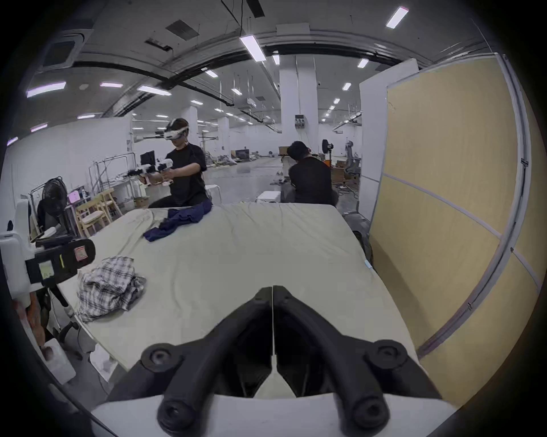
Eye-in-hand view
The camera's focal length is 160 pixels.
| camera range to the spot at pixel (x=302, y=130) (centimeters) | 387.9 |
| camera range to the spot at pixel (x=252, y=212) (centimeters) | 104.6 |
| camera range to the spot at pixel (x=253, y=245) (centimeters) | 70.6 |
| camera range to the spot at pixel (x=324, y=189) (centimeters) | 142.7 |
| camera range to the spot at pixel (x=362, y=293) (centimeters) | 41.8 |
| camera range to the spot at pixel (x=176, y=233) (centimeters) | 83.1 |
